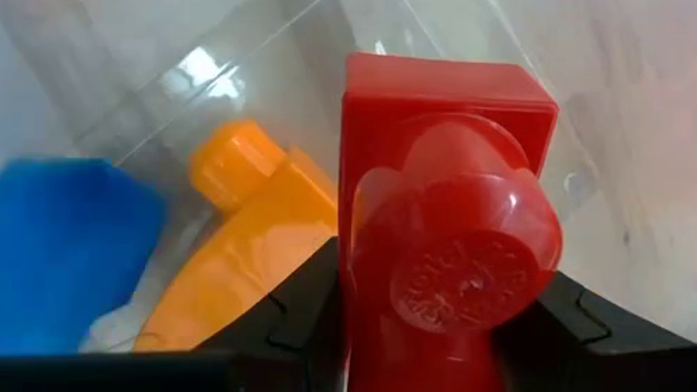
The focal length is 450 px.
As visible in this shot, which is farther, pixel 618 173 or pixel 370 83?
pixel 618 173

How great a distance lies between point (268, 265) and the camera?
0.13m

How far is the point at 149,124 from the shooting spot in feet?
0.51

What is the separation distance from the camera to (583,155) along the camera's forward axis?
6.82 inches

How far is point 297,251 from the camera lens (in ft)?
0.43

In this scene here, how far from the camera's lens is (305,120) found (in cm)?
16.0

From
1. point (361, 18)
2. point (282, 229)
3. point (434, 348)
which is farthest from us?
point (361, 18)

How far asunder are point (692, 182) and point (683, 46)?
0.06 meters

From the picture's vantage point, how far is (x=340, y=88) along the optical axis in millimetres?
158

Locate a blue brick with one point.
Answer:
(59, 244)

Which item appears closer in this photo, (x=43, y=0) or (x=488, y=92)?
(x=488, y=92)

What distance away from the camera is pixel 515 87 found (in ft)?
0.26

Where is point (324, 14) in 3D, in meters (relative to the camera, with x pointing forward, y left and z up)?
(0.150, 0.008, 0.061)

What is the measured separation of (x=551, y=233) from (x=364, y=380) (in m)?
0.04

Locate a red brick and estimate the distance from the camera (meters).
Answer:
(442, 237), 0.061 meters

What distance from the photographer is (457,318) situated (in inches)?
2.65

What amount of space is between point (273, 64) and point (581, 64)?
0.11 m

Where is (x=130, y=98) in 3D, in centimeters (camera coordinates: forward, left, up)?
(15.3, 7.2, 3.2)

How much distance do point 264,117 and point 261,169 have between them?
1.24 inches
